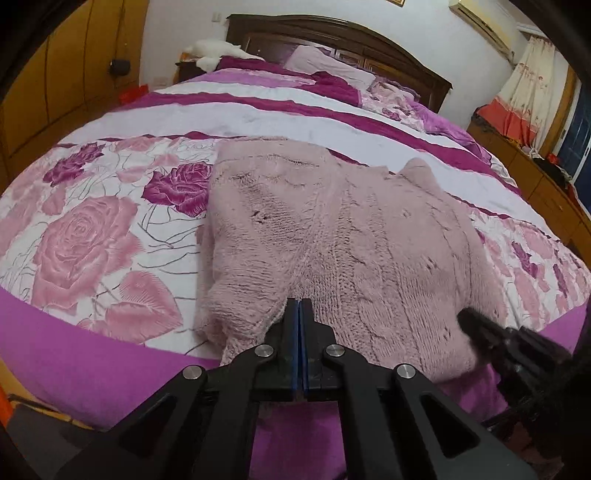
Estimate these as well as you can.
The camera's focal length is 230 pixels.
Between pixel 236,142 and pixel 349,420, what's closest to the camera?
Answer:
pixel 349,420
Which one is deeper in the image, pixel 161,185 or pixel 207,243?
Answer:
pixel 161,185
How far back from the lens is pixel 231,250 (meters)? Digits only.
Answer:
0.114
